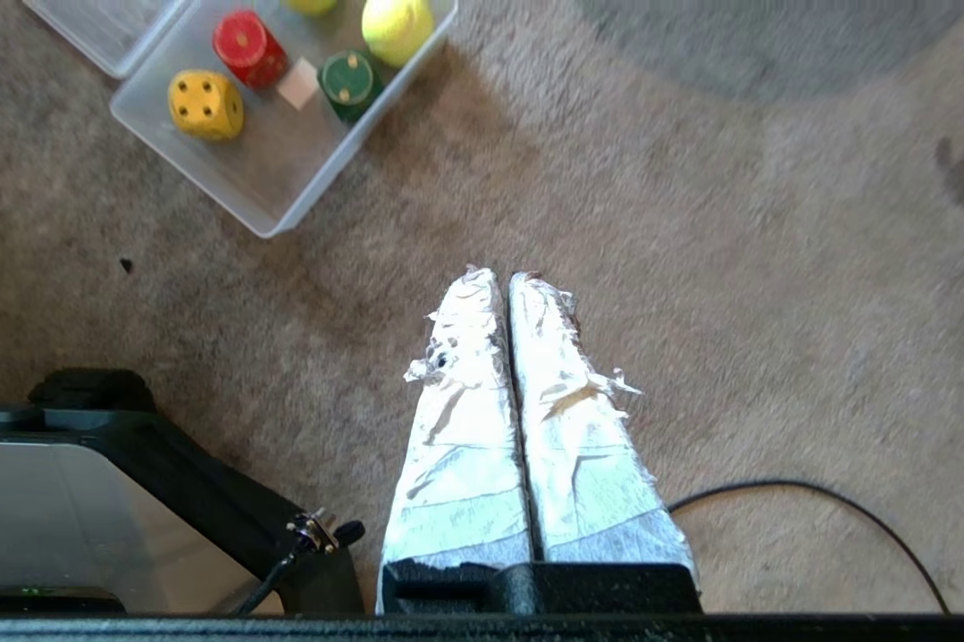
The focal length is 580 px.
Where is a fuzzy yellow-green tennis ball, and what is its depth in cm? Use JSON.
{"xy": [401, 32], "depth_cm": 51.0}
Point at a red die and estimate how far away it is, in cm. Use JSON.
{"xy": [247, 47], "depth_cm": 51.6}
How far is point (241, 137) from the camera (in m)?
0.571
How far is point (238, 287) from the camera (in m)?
0.587
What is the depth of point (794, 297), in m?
0.586
